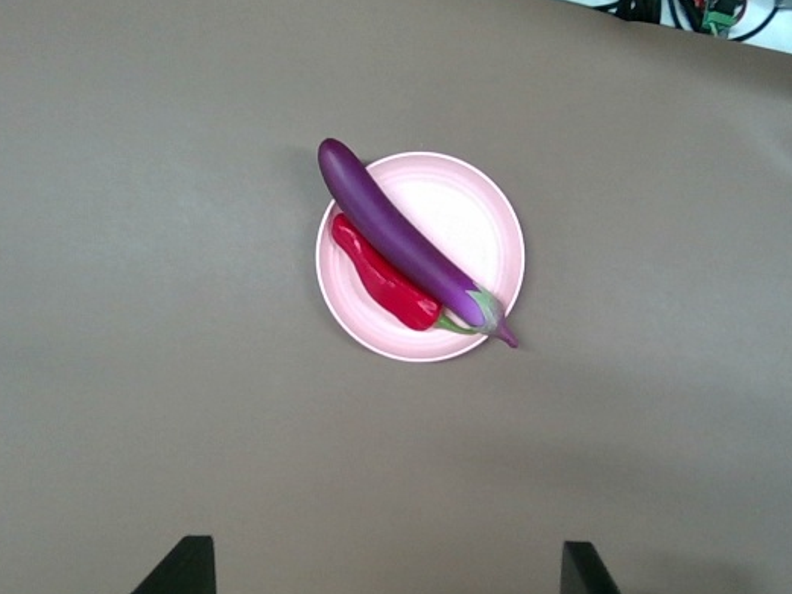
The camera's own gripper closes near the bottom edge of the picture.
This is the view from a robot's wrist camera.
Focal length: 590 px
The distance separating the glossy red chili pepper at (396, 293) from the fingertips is 16.0 inches.
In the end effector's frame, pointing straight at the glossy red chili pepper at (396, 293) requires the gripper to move up.
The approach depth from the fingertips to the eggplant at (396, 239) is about 14.6 inches.
